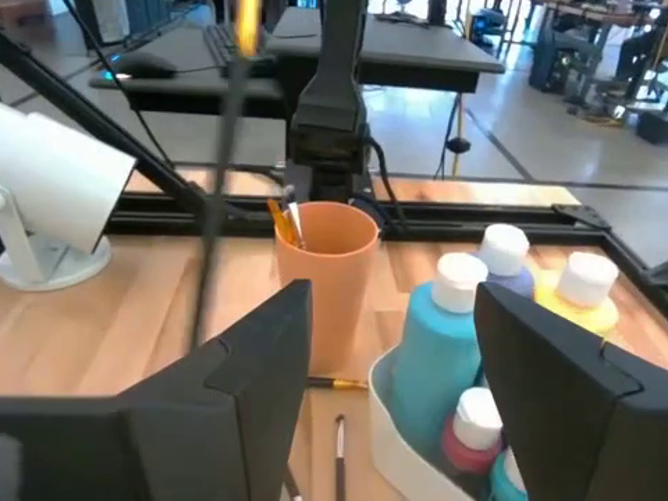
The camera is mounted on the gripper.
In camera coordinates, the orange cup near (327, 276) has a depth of 12.5 inches.
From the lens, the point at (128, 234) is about 21.4 inches away.
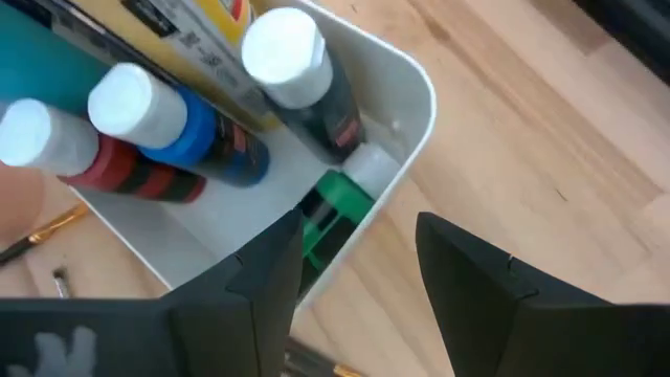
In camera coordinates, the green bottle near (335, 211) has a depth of 6.4 inches.
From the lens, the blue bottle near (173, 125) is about 5.1 inches away.
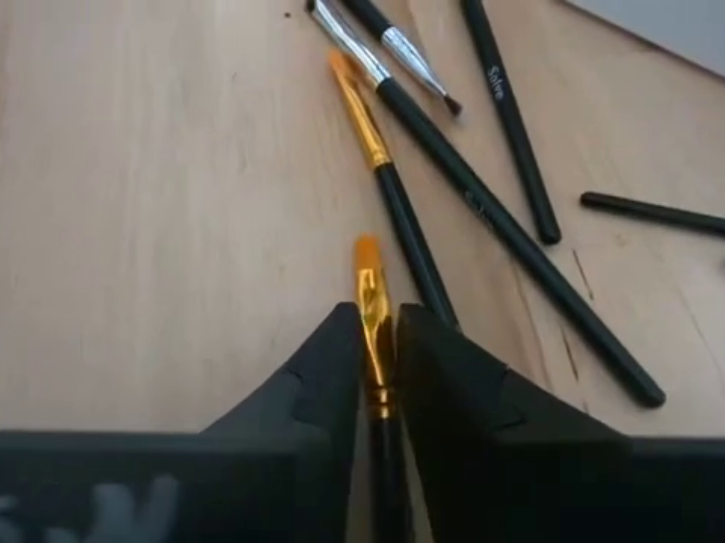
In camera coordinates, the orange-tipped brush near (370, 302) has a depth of 3.7 inches.
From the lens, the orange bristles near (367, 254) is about 3.8 inches away.
